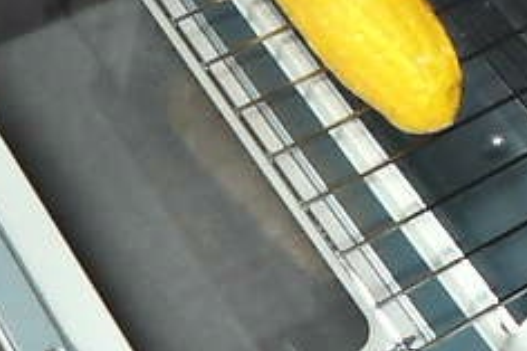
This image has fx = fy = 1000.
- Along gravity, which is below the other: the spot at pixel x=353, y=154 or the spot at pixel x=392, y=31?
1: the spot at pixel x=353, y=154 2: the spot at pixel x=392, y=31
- 1
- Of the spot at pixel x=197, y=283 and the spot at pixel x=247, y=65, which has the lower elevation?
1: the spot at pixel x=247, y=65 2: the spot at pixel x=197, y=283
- 2
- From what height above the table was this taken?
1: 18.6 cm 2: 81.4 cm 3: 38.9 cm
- 3
